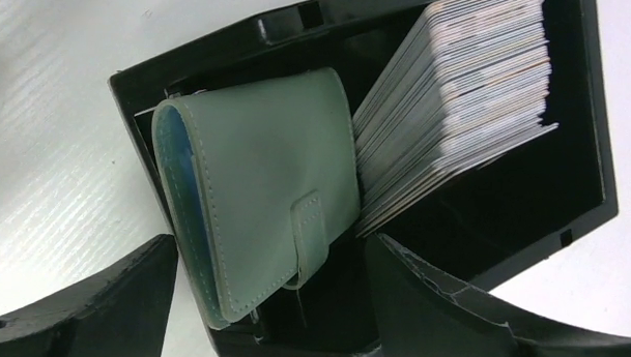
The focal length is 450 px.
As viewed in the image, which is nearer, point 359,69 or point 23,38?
point 23,38

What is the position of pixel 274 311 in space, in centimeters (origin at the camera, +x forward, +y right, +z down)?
(17.3, -1.7, 5.2)

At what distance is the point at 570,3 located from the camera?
0.181 metres

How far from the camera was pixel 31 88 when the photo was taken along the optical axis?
16.3 centimetres

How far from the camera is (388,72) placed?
0.596 feet

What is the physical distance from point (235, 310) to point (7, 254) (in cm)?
9.9

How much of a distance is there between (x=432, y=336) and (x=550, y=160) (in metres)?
0.147

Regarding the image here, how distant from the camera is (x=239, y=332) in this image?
0.173 meters

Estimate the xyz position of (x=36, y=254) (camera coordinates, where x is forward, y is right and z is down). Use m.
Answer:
(0.169, -0.112, 0.030)

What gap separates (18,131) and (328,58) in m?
0.137

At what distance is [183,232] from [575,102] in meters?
0.164

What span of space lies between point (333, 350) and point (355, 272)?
4.8cm

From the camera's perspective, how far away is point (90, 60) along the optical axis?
0.563ft

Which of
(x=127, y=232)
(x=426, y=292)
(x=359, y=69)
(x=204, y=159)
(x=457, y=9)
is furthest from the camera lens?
(x=359, y=69)

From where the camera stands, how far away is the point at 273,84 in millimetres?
165

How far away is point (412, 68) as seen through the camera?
0.550 feet

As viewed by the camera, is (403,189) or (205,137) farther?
(403,189)

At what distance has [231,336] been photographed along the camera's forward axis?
17.5 centimetres

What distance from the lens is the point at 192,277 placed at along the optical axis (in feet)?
0.470

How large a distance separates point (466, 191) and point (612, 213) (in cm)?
6.0

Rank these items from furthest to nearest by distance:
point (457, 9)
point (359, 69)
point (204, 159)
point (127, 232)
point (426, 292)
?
point (359, 69)
point (127, 232)
point (457, 9)
point (204, 159)
point (426, 292)

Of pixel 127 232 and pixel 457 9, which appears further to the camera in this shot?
pixel 127 232

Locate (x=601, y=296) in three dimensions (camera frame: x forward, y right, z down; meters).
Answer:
(0.345, 0.209, 0.087)
